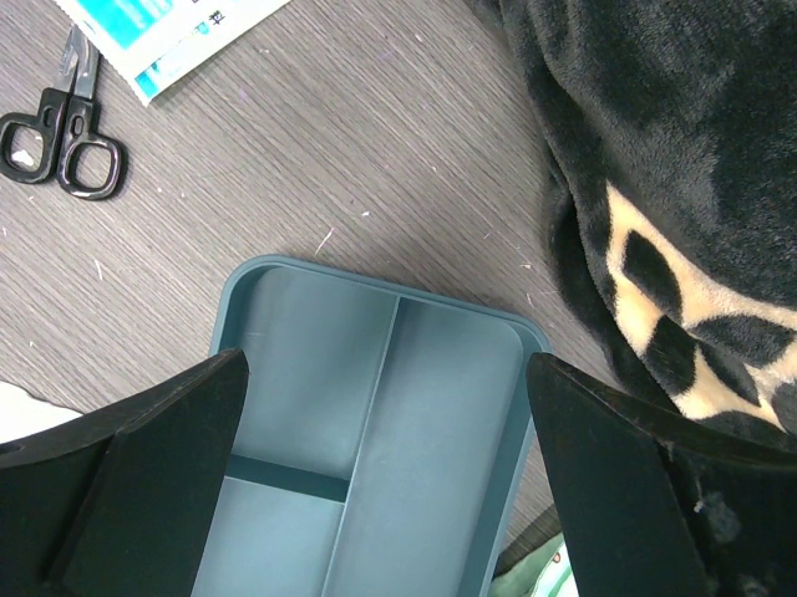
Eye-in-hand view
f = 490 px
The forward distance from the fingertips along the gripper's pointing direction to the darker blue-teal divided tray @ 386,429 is three centimetres.
